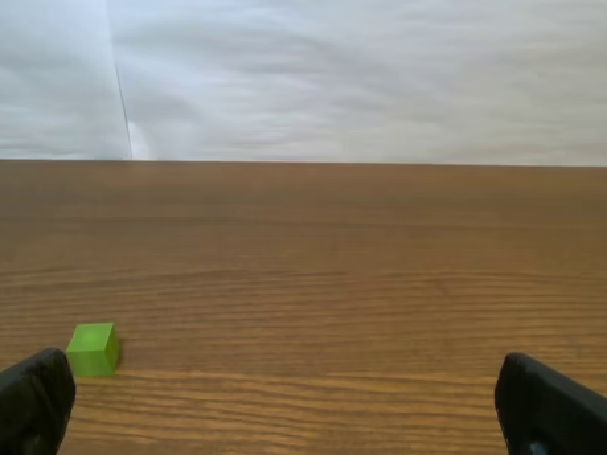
By how much should the gripper move forward to bring its tips level with the green cube at (94, 349)?
Answer:
12.8 cm.
sideways offset the green cube at (94, 349) vs gripper
Answer:
13.9 cm left.
